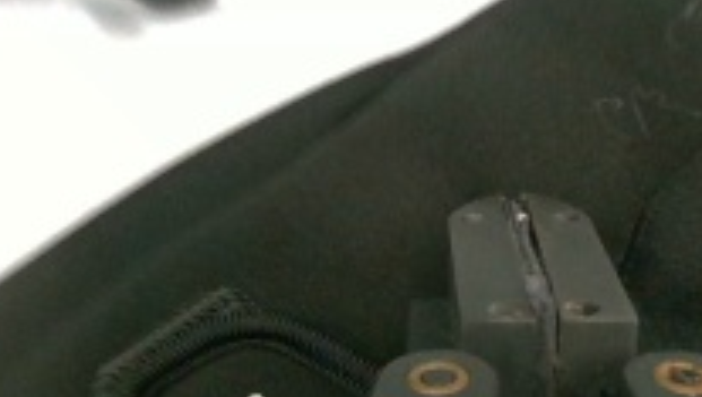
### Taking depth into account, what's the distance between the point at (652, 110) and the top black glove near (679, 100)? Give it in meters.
Close to 0.006 m.

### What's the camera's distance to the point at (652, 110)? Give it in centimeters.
Somewhere near 13.8 cm.

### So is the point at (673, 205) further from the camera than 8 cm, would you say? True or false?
true

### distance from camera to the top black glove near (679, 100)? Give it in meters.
Estimated at 0.138 m.

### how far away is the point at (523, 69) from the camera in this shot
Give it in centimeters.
The camera is 14.7 cm from the point at (523, 69).

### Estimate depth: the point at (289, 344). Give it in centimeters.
Roughly 12.5 cm from the viewpoint.

